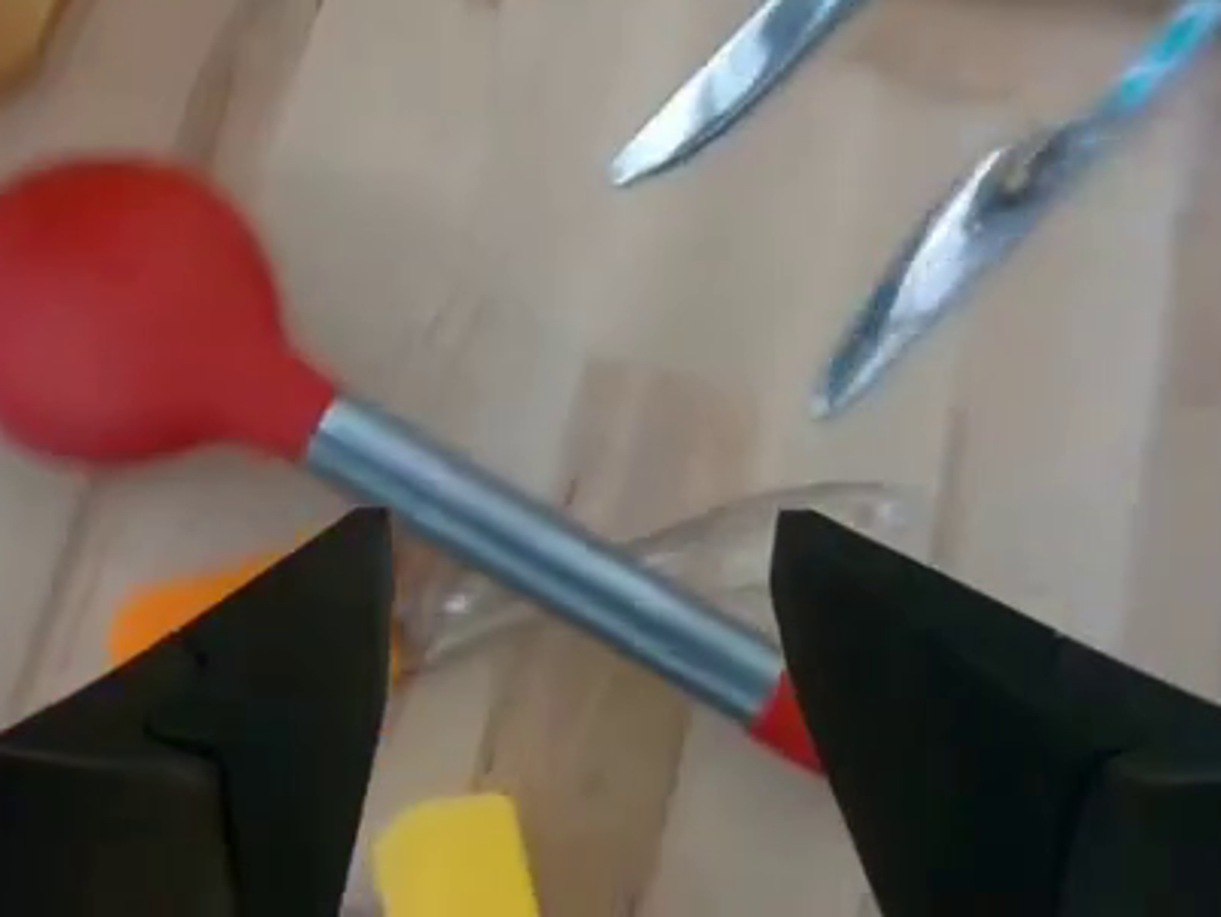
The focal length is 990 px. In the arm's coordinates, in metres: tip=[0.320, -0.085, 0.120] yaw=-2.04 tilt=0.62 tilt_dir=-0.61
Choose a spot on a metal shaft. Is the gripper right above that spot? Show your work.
Metal shaft: pixel (520, 548)
Going straight down, the gripper lands at: (507, 596)
Error right in the picture ~ 0.002 m
Error up in the picture ~ 0.009 m
Picture right, in the arm's axes = (cos(yaw), sin(yaw)) = (cos(-2.04), sin(-2.04)) = (-0.452, -0.892)
Picture up, in the arm's axes = (-sin(yaw), cos(yaw)) = (0.892, -0.452)
Move = error right * picture right + error up * picture up = 0.002 * (-0.452, -0.892) + 0.009 * (0.892, -0.452) = (0.007, -0.006) m
Goal = tip + move = (0.320, -0.085) + (0.007, -0.006) = (0.327, -0.091) m
Length of the move = sqrt(0.007**2 + (-0.006)**2) = 0.009 m
Lined up (within 0.02 m)? 0.009 < 0.02, so yes
